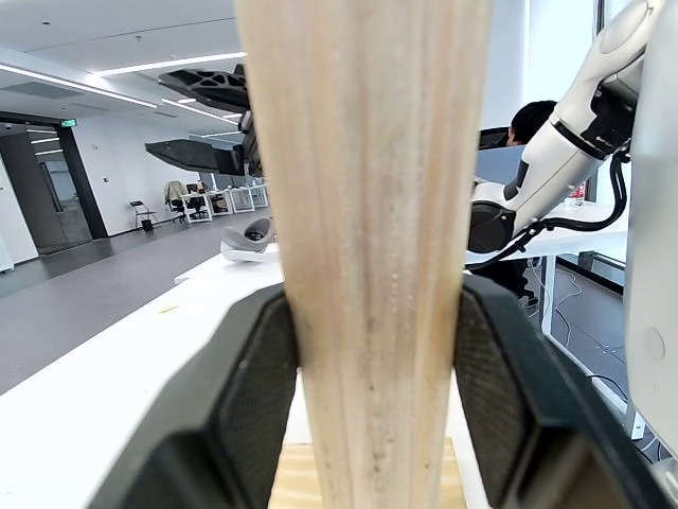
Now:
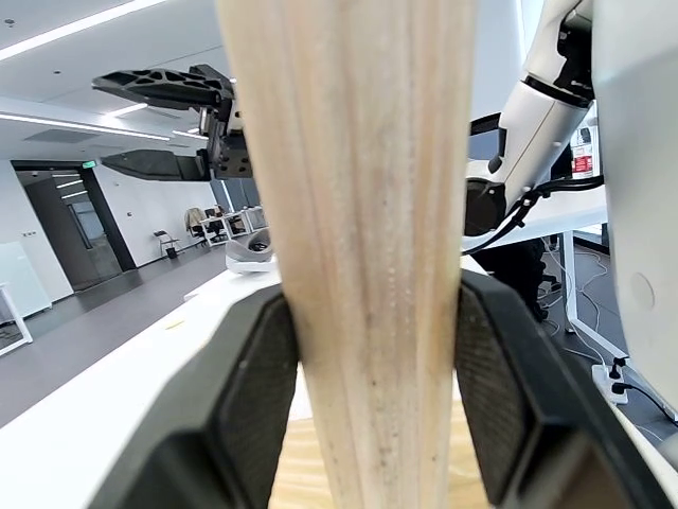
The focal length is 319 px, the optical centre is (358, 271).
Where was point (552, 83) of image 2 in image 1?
[579, 134]
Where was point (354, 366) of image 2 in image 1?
moved
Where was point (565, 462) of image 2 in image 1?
on the gripper
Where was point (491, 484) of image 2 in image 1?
on the gripper
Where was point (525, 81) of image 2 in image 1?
[555, 125]
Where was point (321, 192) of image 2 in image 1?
moved
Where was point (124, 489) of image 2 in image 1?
on the gripper
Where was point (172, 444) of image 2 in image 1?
on the gripper
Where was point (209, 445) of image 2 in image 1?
on the gripper
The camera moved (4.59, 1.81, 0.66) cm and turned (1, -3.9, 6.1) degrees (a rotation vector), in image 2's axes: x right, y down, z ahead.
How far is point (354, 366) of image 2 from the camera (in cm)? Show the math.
Match in image 1: it moved, so can't triangulate
Estimated depth ≈ 8.0 cm
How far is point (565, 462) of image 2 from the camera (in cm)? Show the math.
Match in image 1: it moves with the camera, so can't triangulate
Estimated depth ≈ 5.0 cm
